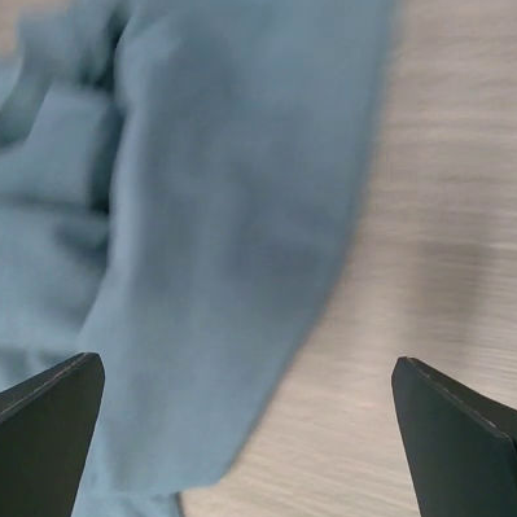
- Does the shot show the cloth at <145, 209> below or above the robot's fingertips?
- above
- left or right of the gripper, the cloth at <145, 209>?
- left
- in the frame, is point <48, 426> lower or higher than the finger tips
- lower
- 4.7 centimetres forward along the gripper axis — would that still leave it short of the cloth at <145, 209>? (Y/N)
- Y
